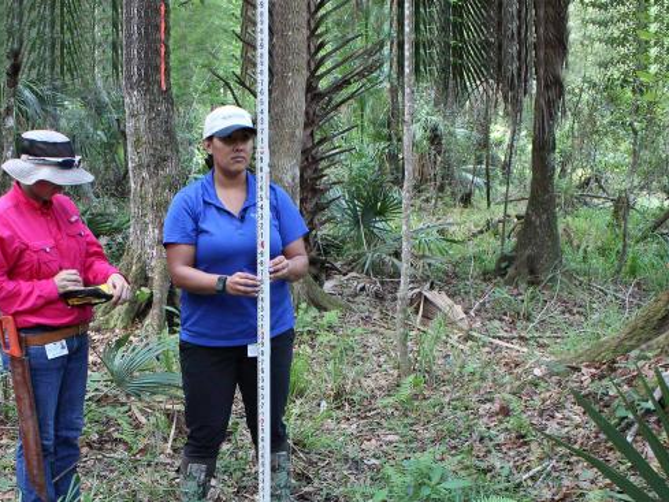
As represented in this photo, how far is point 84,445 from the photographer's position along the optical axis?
486 centimetres

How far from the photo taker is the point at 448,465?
4.51 m

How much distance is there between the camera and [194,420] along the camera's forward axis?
3.77 metres

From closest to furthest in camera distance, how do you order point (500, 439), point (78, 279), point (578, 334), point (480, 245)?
point (78, 279), point (500, 439), point (578, 334), point (480, 245)

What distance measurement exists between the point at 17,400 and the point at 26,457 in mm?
260

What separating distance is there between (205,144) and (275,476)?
155cm

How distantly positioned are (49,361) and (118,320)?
3495mm

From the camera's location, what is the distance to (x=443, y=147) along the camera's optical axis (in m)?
16.6

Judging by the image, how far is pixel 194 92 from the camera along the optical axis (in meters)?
20.3

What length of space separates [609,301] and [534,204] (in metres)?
1.52

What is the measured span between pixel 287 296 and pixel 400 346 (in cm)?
246

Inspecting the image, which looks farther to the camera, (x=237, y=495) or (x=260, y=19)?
(x=237, y=495)

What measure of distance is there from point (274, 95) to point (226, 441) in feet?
10.6

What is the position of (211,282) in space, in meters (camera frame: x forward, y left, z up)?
(3.44, 0.50, -0.13)

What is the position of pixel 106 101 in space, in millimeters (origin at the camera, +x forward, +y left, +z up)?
(14647, 3968, 2597)

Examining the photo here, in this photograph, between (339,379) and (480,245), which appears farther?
(480,245)

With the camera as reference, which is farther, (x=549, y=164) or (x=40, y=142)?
(x=549, y=164)

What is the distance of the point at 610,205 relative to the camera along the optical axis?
1484 cm

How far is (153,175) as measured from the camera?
269 inches

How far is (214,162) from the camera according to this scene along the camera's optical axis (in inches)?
143

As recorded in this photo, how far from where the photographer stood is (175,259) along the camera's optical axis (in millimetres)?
3544

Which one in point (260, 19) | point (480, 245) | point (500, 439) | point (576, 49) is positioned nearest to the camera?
point (260, 19)

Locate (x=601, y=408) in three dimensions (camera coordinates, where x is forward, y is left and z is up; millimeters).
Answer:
(5288, -1580, -937)
